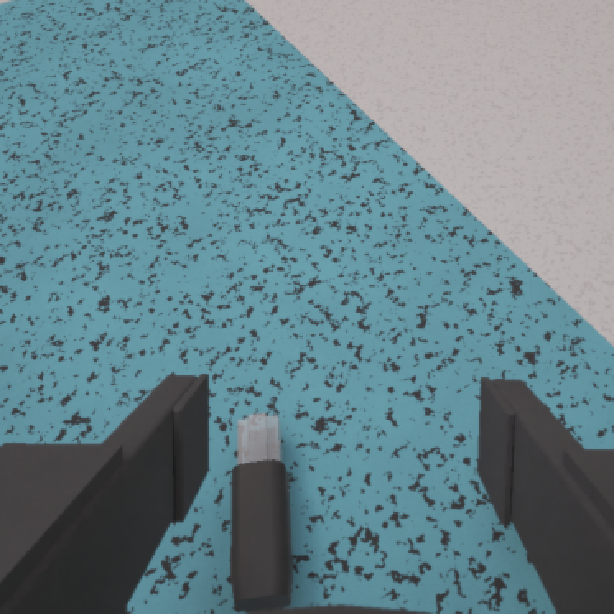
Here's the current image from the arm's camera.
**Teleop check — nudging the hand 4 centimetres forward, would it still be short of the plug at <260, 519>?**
No

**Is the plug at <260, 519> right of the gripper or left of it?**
left

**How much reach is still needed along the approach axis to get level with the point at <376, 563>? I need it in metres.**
0.024

